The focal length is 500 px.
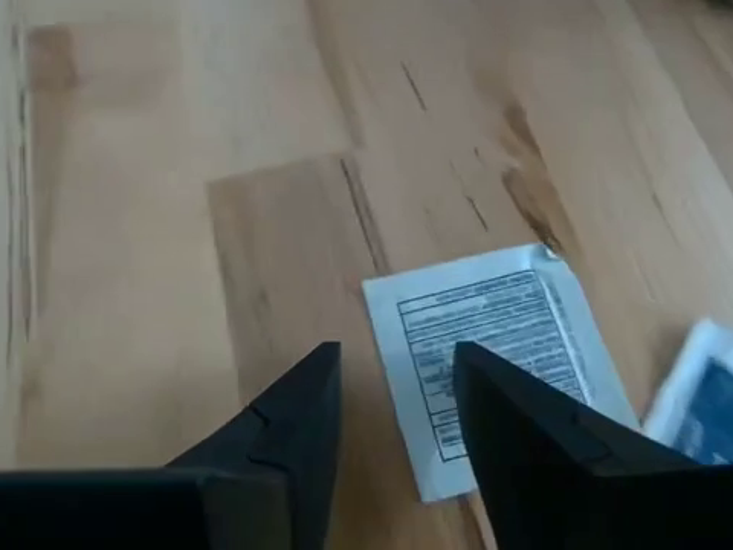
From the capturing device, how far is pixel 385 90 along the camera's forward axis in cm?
14.4

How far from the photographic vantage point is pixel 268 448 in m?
0.062

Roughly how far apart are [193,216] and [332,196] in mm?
37

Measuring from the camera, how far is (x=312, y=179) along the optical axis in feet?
0.440

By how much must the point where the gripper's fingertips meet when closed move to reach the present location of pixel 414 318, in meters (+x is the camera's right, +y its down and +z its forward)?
(0.003, -0.008, 0.012)

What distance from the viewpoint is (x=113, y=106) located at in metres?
0.143

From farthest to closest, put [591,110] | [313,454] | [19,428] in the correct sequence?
[591,110], [19,428], [313,454]

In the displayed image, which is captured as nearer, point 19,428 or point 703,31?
point 19,428

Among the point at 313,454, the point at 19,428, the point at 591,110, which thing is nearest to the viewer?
the point at 313,454

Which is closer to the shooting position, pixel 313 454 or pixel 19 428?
pixel 313 454

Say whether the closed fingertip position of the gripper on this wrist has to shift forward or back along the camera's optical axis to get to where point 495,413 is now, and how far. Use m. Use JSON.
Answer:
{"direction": "back", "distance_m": 0.028}

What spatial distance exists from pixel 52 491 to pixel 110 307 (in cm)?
9.8

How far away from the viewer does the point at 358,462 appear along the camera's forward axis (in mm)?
110

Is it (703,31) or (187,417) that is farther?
(703,31)

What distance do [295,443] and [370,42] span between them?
12.7 cm

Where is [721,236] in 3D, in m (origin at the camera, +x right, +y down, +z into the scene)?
(0.091, -0.010, 0.128)

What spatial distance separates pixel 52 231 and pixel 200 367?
5.7 centimetres

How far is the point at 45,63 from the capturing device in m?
0.148

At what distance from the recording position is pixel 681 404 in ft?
0.373

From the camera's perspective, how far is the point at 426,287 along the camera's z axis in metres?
0.124

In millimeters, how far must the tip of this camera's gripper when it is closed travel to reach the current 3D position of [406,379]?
9

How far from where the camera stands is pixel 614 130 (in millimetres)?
139

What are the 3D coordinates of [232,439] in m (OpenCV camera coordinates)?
(-0.017, 0.021, 0.064)

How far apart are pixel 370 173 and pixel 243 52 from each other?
0.057 metres

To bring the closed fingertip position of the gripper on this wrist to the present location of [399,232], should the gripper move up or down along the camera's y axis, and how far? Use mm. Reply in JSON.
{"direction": "up", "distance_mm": 30}

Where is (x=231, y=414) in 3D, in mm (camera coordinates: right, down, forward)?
(-31, 32, 114)

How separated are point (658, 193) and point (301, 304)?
0.323 feet
